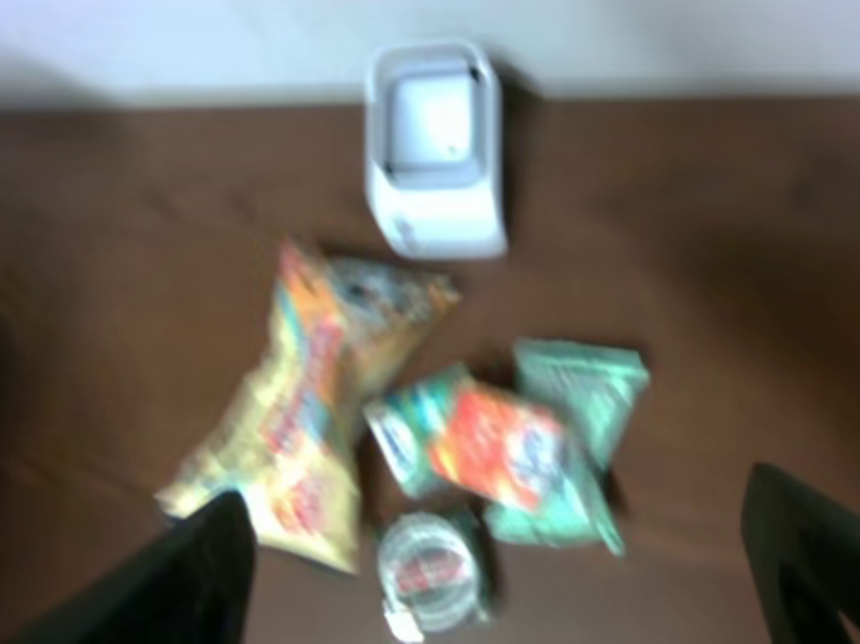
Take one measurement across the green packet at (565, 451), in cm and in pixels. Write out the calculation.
Physical size ~ 12.7 cm
Edges: (552, 544), (580, 345)
Size in pixels = sqrt((580 - 552)**2 + (544 - 345)**2) = 201 px
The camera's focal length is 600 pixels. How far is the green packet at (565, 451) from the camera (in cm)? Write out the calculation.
Depth = focal length * physical size / size in pixels = 600 * 12.7 / 201 = 37.9 cm
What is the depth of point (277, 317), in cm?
46.0
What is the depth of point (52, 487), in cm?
44.7
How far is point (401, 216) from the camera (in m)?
0.411
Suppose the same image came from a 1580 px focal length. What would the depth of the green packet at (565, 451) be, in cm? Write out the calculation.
Depth = focal length * physical size / size in pixels = 1580 * 12.7 / 201 = 99.8 cm
